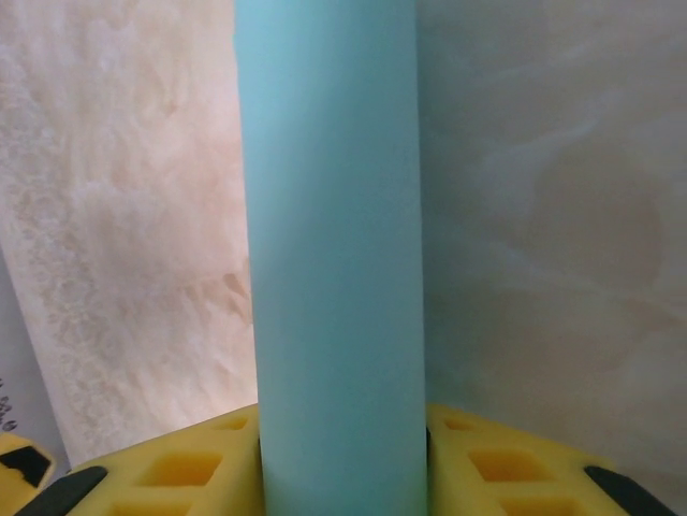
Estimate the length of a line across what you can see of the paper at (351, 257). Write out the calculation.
Actual size ~ 2.8 cm
Opposite edges: (250, 260), (421, 255)
Apparent size = sqrt((421 - 250)**2 + (260 - 255)**2) = 171 px
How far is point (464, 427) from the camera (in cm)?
7.7
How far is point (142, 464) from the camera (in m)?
0.065
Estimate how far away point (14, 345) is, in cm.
53.7
